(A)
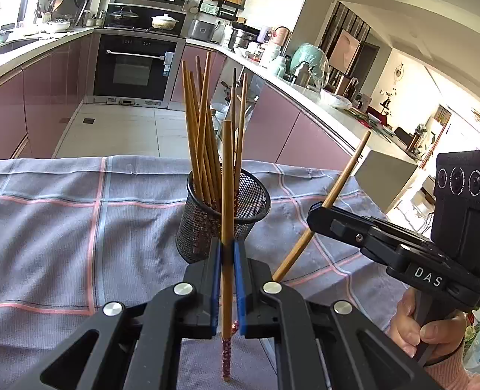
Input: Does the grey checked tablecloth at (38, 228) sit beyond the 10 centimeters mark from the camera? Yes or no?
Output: Yes
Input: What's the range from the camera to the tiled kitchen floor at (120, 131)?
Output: I'd say 164 centimeters.
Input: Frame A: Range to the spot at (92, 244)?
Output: The depth is 21 centimeters.
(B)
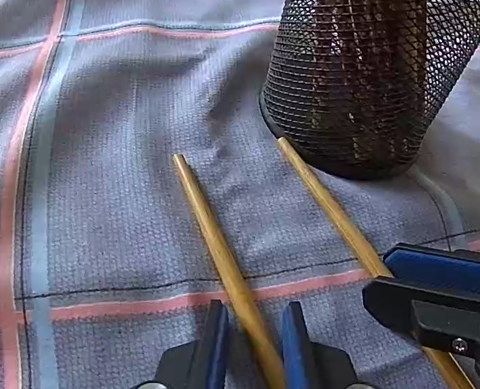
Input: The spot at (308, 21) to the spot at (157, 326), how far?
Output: Just about 11 centimeters.
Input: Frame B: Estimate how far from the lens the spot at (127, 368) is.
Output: 11 centimeters from the camera.
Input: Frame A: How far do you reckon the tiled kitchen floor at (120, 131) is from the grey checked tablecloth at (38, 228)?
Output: The distance is about 172 centimeters.
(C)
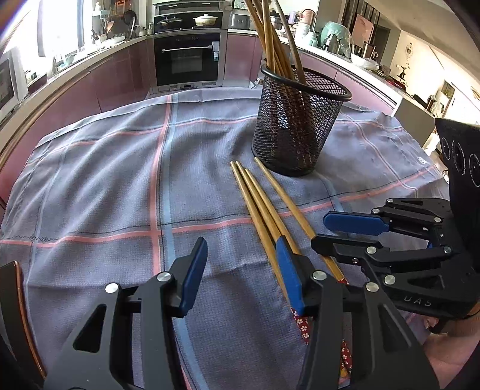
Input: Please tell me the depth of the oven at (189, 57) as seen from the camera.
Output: 161 centimeters.
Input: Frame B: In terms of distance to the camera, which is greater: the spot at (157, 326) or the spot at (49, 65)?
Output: the spot at (49, 65)
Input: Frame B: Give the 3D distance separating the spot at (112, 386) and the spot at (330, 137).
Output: That's roughly 12 centimeters.
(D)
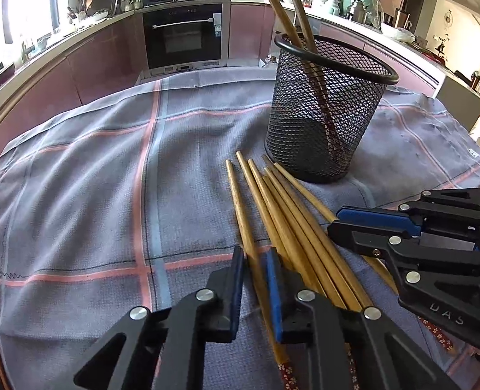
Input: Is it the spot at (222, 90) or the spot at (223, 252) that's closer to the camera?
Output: The spot at (223, 252) is in front.
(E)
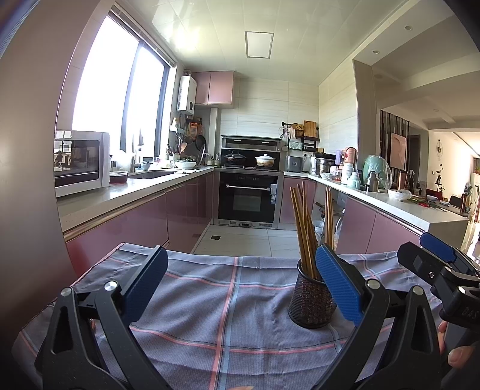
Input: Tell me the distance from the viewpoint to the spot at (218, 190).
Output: The camera is 240 centimeters from the spot at (218, 190).
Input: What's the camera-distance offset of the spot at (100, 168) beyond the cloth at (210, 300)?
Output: About 34 centimeters.
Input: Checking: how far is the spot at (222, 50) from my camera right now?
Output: Estimated at 175 centimeters.
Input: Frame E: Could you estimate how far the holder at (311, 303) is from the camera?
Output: Roughly 22 centimeters.
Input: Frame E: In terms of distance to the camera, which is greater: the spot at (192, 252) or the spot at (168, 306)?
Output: The spot at (192, 252) is further away.
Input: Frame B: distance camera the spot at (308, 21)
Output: About 14 centimeters from the camera.
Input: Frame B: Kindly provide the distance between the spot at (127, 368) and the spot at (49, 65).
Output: 14 centimeters or so.
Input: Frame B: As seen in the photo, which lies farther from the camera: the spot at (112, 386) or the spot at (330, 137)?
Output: It would be the spot at (330, 137).
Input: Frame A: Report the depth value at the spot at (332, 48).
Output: Estimated at 282 centimeters.
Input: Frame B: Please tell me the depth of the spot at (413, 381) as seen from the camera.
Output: Its depth is about 12 centimeters.
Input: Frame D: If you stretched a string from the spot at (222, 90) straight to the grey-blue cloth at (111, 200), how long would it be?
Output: The distance is about 18 centimeters.
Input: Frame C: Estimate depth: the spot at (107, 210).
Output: About 13 centimeters.
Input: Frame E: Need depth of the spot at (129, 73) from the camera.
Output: Estimated at 123 centimeters.
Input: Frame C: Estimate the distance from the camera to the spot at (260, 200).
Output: Estimated at 16 centimeters.
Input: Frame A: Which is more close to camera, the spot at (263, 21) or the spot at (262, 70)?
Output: Going with the spot at (262, 70).
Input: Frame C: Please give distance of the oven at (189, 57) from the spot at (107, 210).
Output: Best guess: 220 centimeters.
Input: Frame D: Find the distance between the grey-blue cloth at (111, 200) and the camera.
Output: 14 centimeters, roughly.
